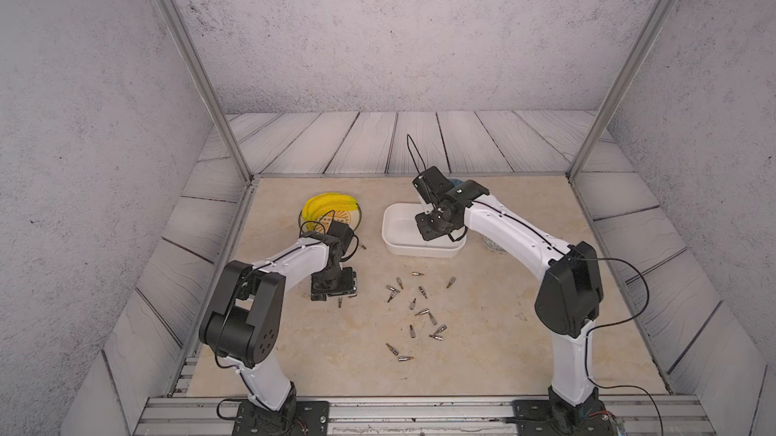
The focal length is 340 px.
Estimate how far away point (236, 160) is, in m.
1.182
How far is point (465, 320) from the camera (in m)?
0.895
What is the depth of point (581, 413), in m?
0.632
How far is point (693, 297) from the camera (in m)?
0.785
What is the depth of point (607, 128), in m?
1.081
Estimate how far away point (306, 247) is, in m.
0.640
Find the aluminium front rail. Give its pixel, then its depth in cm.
(352, 419), 75.7 cm
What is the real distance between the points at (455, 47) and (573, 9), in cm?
29.5
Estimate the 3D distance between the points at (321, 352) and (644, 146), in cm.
100.0
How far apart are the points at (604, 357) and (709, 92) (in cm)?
63.8
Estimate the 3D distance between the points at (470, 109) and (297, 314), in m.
0.783
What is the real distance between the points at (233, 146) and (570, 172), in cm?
118.0
